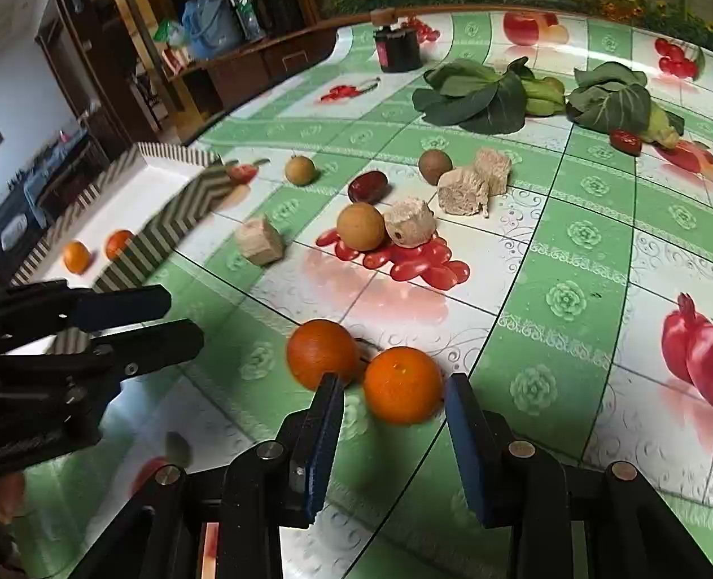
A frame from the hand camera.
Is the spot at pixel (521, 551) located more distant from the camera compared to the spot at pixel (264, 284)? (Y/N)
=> N
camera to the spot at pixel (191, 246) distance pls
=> approx. 0.259 metres
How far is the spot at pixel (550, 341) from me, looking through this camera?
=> approx. 0.137 metres
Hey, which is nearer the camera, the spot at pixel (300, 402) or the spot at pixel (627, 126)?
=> the spot at pixel (300, 402)
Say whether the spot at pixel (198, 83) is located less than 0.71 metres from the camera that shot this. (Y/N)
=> N
